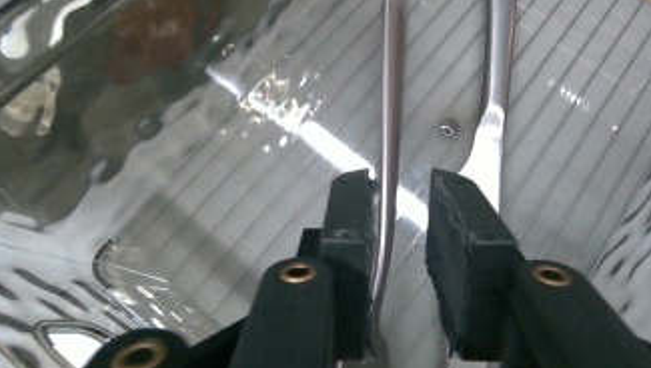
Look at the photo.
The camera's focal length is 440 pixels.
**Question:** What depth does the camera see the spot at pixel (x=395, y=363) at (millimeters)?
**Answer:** 147 mm, roughly.

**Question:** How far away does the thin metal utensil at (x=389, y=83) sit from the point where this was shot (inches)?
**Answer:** It's 7.1 in away.

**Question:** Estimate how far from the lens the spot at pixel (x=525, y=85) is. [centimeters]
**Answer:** Estimated at 17.9 cm.

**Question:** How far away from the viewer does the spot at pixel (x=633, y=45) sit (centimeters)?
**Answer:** The spot at pixel (x=633, y=45) sits about 18.3 cm away.

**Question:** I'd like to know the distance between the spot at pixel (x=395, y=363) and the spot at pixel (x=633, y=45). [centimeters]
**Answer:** Close to 17.2 cm.

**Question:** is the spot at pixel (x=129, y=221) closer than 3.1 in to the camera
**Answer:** No

